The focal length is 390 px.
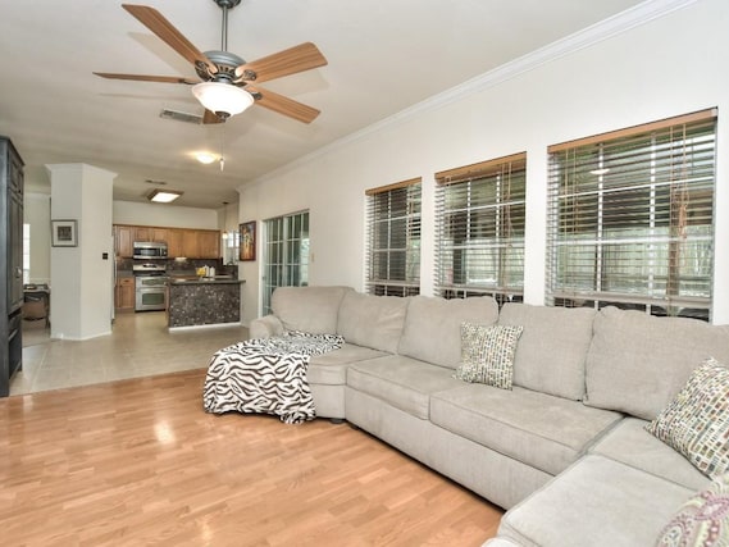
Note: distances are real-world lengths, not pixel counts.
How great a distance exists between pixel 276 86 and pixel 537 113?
79.8 inches

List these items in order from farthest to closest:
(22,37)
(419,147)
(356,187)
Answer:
(356,187)
(419,147)
(22,37)

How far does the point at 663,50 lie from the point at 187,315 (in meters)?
6.96

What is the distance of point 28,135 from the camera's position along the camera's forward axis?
453cm

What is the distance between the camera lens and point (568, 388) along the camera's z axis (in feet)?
7.16

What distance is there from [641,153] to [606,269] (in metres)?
0.72

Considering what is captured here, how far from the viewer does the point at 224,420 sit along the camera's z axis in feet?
9.87

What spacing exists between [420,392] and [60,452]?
2304mm

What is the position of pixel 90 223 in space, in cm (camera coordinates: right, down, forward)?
(-423, -77, 599)

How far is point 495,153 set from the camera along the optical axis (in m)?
3.05

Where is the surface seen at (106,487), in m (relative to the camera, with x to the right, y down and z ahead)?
(-1.38, 1.15, 2.09)

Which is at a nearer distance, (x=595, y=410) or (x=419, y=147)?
(x=595, y=410)

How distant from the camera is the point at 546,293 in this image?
276 centimetres

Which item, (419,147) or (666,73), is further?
(419,147)

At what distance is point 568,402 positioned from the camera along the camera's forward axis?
6.97 feet

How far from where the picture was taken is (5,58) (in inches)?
111

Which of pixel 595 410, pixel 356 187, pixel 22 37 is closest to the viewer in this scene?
pixel 595 410

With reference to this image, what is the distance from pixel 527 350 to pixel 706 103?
1.61 metres

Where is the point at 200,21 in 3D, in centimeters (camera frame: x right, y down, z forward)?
(-99, -153, 236)

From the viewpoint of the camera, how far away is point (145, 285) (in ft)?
30.1

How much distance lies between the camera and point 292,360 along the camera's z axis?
120 inches

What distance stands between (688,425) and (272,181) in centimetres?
583
